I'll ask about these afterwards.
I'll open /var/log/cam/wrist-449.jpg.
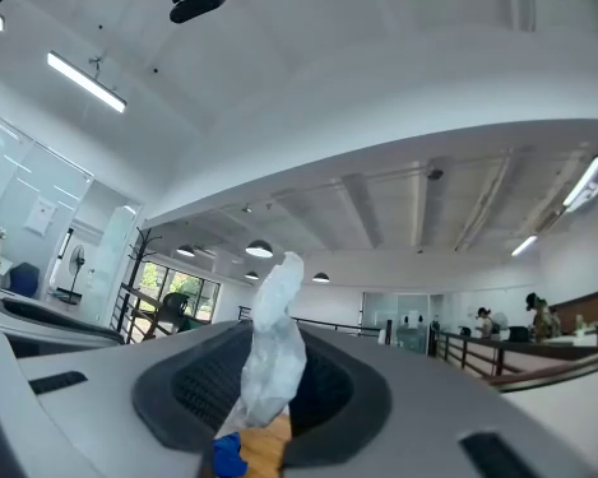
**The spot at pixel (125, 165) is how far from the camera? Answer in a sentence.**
The distance from the camera to the spot at pixel (125, 165) is 2.30 m.

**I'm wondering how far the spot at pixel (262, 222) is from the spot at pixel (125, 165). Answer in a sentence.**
The distance from the spot at pixel (125, 165) to the spot at pixel (262, 222) is 3.72 m.

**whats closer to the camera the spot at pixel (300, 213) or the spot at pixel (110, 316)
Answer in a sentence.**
Looking at the spot at pixel (300, 213) and the spot at pixel (110, 316), what sits nearer the lens is the spot at pixel (110, 316).

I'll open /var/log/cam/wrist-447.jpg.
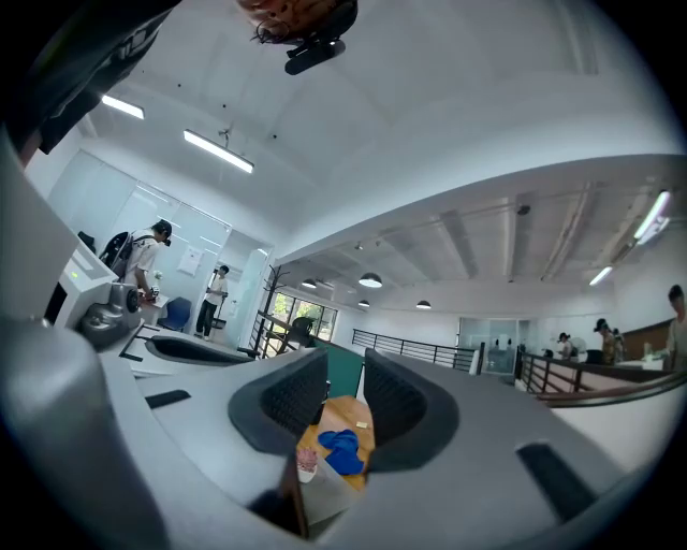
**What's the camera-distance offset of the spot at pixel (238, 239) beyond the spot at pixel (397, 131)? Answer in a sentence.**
In this image, the spot at pixel (238, 239) is behind the spot at pixel (397, 131) by roughly 1.46 m.

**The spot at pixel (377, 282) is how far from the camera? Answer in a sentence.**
In this image, the depth of the spot at pixel (377, 282) is roughly 3.42 m.

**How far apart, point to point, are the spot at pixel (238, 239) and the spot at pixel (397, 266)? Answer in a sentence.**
The segment joining the spot at pixel (238, 239) and the spot at pixel (397, 266) has a length of 4.78 m.

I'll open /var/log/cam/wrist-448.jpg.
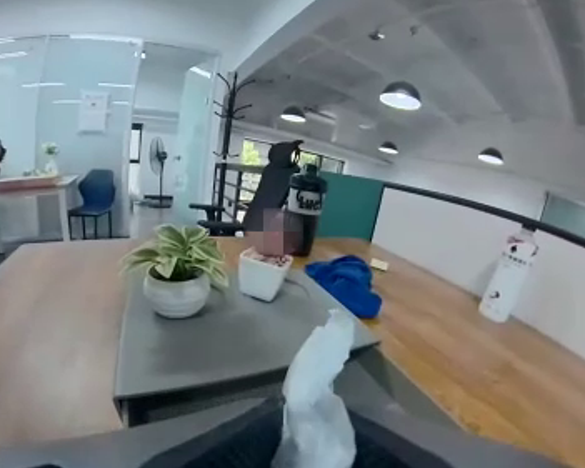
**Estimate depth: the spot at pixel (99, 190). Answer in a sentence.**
The distance from the camera to the spot at pixel (99, 190) is 2.37 m.

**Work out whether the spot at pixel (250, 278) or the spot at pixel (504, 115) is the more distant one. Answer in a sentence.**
Comparing how far the spot at pixel (250, 278) and the spot at pixel (504, 115) are from the camera, the farther is the spot at pixel (504, 115).

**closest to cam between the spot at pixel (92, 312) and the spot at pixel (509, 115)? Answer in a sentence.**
Weighing the spot at pixel (92, 312) against the spot at pixel (509, 115) for camera distance, the nearer is the spot at pixel (92, 312).

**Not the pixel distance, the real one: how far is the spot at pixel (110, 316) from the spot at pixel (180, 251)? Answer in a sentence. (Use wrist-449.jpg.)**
The Euclidean distance from the spot at pixel (110, 316) to the spot at pixel (180, 251) measures 2.94 m.

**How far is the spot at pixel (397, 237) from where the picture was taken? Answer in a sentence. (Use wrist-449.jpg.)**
Relative to the camera, the spot at pixel (397, 237) sits at a depth of 5.41 m.

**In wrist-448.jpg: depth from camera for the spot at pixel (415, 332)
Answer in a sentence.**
Along the camera's viewing axis, the spot at pixel (415, 332) is 0.34 m out.

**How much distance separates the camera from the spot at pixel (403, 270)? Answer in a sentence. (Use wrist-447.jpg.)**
Seen from the camera, the spot at pixel (403, 270) lies at a depth of 5.64 m.

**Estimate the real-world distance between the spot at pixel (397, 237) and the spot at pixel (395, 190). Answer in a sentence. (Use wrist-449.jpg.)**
distance from the spot at pixel (397, 237) to the spot at pixel (395, 190) is roughly 2.20 m

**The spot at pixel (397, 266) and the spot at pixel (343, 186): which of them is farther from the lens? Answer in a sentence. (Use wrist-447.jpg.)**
Comparing the spot at pixel (397, 266) with the spot at pixel (343, 186), the object at greater depth is the spot at pixel (397, 266).

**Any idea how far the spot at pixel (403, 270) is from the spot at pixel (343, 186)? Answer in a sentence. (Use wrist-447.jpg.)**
The spot at pixel (403, 270) and the spot at pixel (343, 186) sit about 4.19 m from each other.

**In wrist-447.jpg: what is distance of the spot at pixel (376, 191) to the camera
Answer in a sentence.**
The spot at pixel (376, 191) is at a depth of 1.54 m.

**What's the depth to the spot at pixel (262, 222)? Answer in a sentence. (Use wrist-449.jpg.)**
The camera sees the spot at pixel (262, 222) at a depth of 5.45 m.

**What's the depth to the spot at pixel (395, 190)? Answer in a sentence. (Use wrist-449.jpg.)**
The camera sees the spot at pixel (395, 190) at a depth of 3.62 m.

